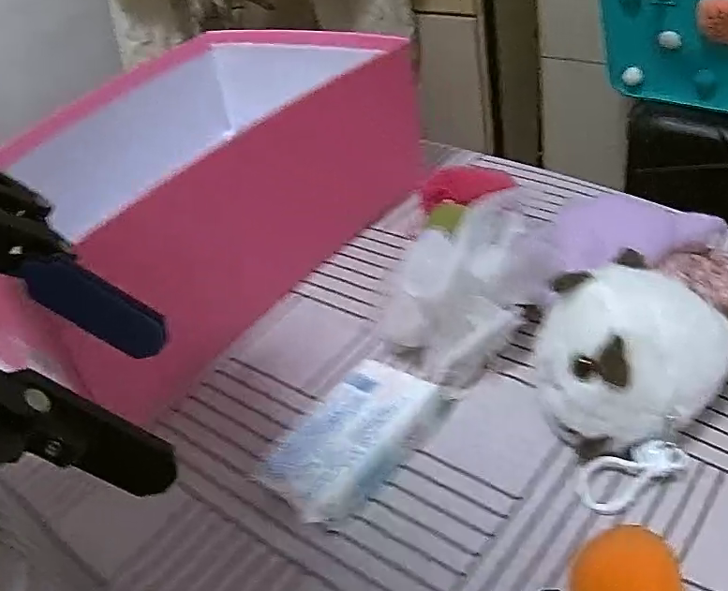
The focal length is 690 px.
Roughly how far is the surface at (263, 251) from the surface at (382, 287) in the actual scene? In cm, please.
=> Approx. 7 cm
Determine whether the surface at (382, 287) is positioned at a distance of less than 30 cm from the camera. Write 1 for yes and 0 for no.
=> 0
Is the surface at (539, 269) farther from the camera than the surface at (263, 251), or is it the other way around?
=> The surface at (263, 251)
